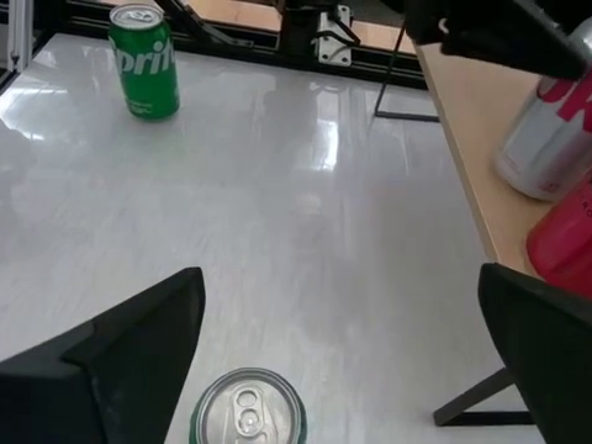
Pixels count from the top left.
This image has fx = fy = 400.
Given point (338, 413) and point (230, 100), return the one farther from the camera.
point (230, 100)

Find the depth of point (359, 236). Give it in metres.
0.449

What's the depth to point (534, 185) in metres?
0.284

Depth to point (105, 374), please. Give it in metres.
0.064

how far away is point (445, 194) from the camera in this shot
Give it in metres.
0.502

If I'm looking through this camera, how far away is point (546, 333) in metres?
0.080

